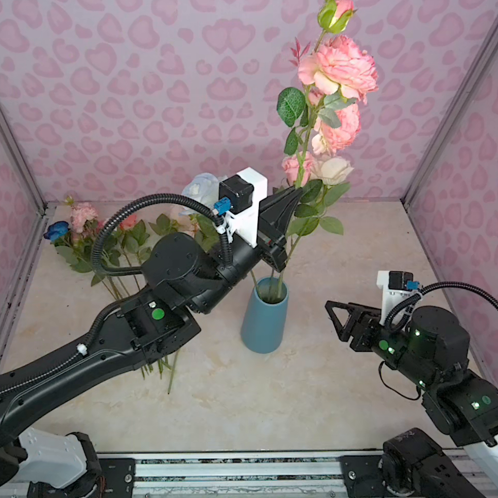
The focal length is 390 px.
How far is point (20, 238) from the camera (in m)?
1.167
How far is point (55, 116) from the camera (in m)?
1.037
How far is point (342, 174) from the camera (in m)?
0.666
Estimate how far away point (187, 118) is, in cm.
104.9
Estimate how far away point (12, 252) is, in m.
1.121
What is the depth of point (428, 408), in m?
0.528
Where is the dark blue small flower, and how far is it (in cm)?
(58, 230), 107.0 cm
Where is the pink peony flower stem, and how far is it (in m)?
(82, 213), 1.046 m
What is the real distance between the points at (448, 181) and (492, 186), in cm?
15.9
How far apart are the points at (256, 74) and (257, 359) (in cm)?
69.3
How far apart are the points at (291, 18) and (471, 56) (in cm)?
44.6
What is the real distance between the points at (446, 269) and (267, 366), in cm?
61.0
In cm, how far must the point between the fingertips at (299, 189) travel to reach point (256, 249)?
10.6
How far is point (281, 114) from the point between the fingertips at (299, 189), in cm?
13.3
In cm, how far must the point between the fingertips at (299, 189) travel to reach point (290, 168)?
16.3
